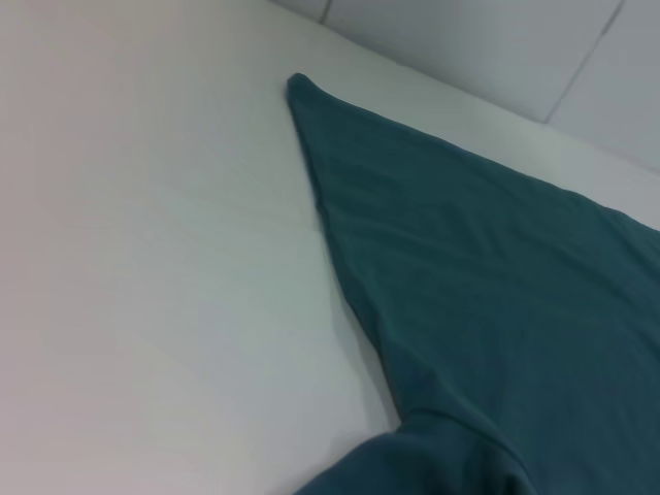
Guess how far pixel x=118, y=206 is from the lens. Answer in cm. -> 31.8
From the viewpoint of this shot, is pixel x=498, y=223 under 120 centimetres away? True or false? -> true
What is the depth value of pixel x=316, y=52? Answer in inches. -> 29.7
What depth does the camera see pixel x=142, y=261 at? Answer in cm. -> 29.1
